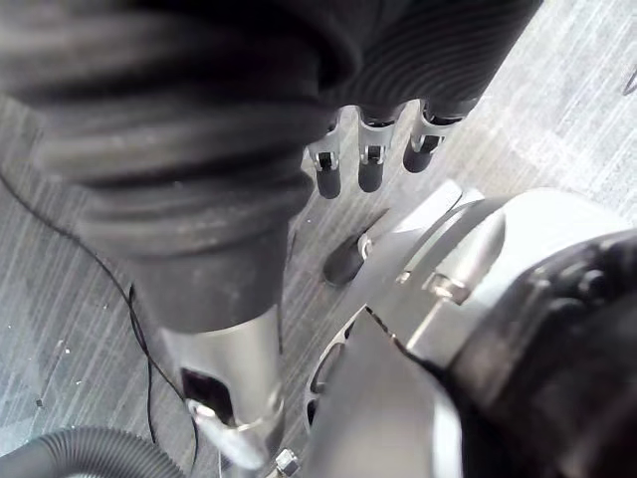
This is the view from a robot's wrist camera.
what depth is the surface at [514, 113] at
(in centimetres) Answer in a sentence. The depth of the surface at [514, 113] is 53.4 centimetres.
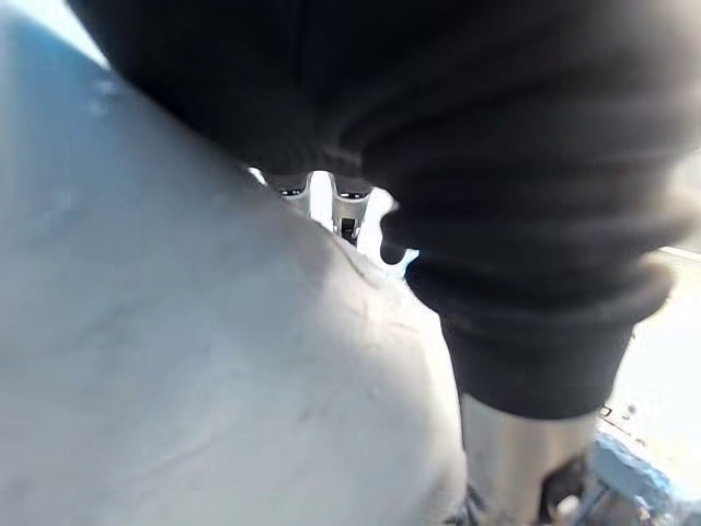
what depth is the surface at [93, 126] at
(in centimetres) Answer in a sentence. The depth of the surface at [93, 126] is 5.5 centimetres.
